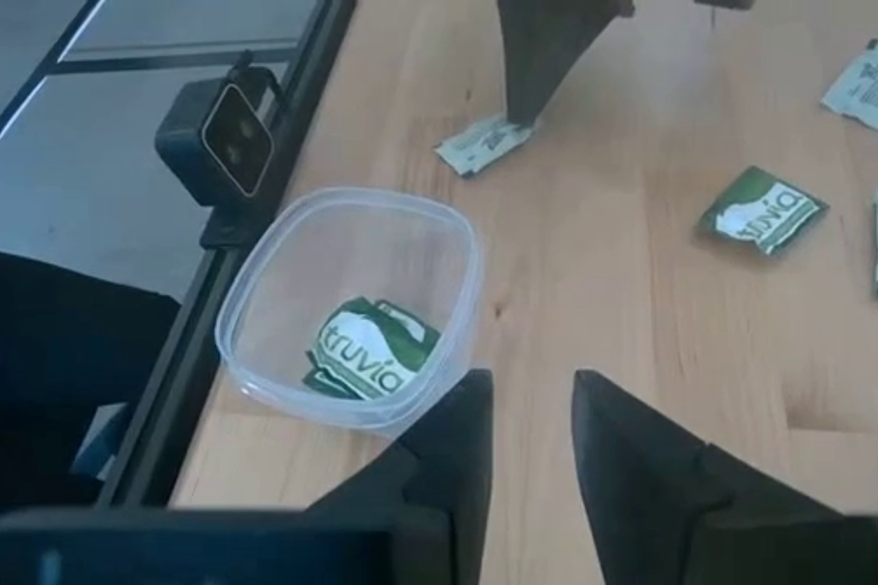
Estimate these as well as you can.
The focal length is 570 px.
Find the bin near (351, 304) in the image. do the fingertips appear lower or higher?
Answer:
The fingertips are lower in the image.
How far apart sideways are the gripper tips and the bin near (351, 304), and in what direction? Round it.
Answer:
About 6 centimetres to the left, I think.
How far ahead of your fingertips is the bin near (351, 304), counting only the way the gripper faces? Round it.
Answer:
Around 13 centimetres to go.
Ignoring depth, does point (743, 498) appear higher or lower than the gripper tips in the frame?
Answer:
Point (743, 498) is lower in the frame.
